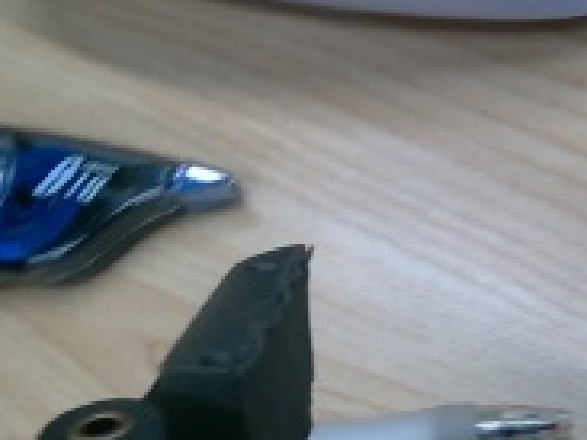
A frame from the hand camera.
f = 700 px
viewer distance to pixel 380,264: 0.151 m.
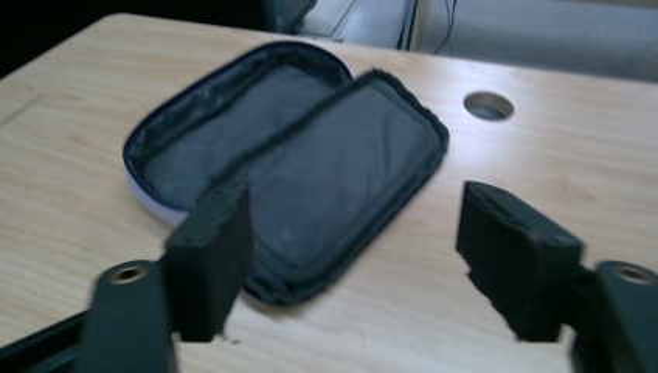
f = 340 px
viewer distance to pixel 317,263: 0.228 m.
